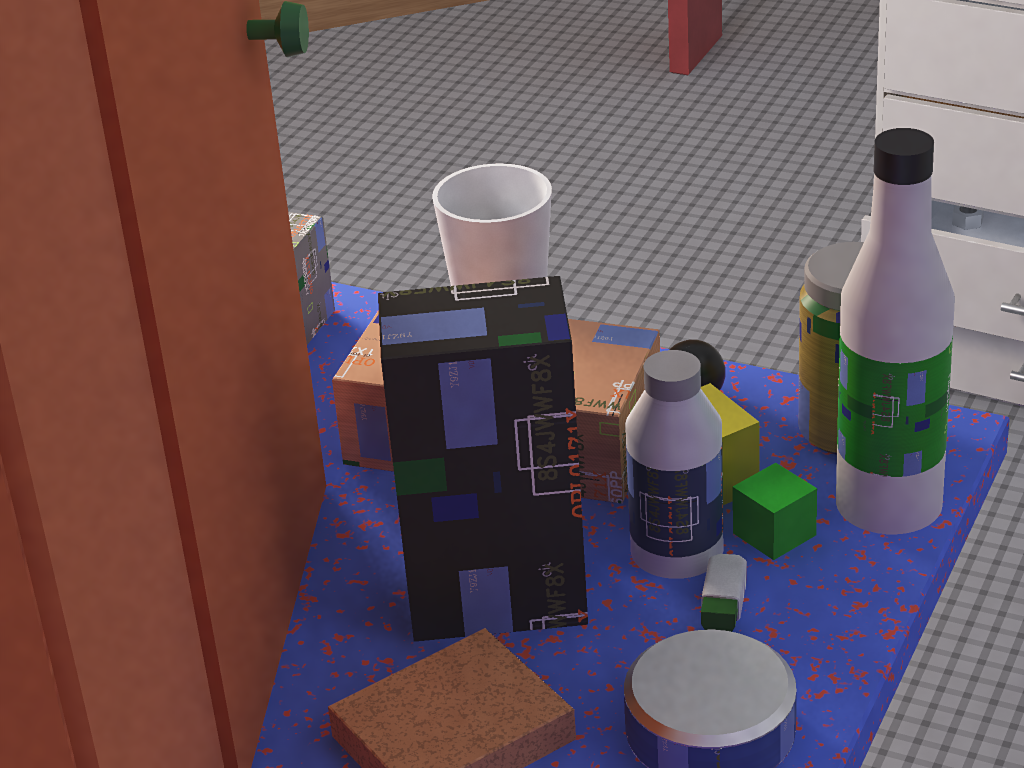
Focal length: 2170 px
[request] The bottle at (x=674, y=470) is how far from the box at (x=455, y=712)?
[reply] 0.18 meters
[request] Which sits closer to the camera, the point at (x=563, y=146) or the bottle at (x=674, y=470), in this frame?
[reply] the bottle at (x=674, y=470)
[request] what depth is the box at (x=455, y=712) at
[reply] 1.08 meters
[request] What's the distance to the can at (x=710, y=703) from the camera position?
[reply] 1.06 meters
